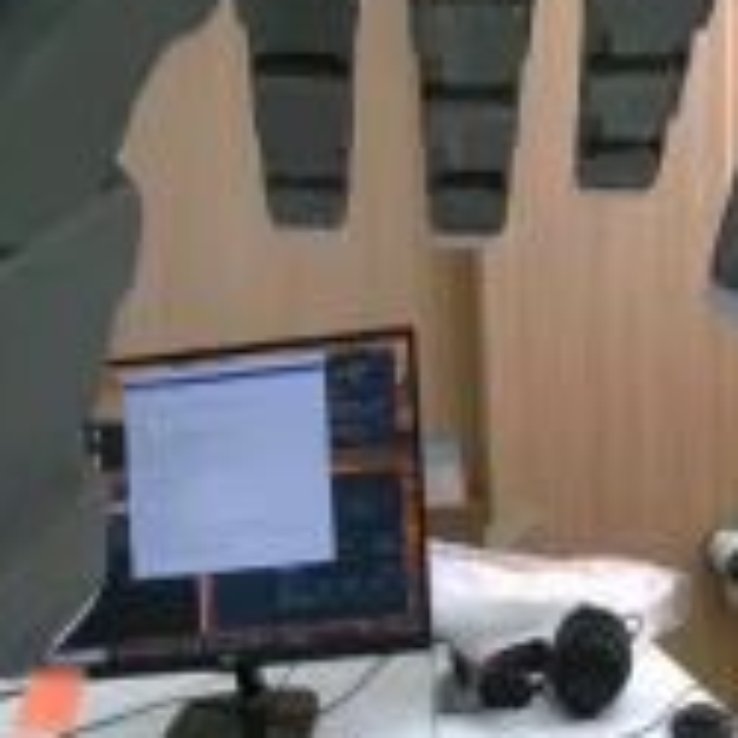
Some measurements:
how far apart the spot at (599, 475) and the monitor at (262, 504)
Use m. 1.80
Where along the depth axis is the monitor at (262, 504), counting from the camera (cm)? 108
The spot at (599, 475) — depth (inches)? 104
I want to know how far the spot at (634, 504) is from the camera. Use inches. 104
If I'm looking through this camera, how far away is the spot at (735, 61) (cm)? 264
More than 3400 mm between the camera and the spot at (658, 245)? Nope
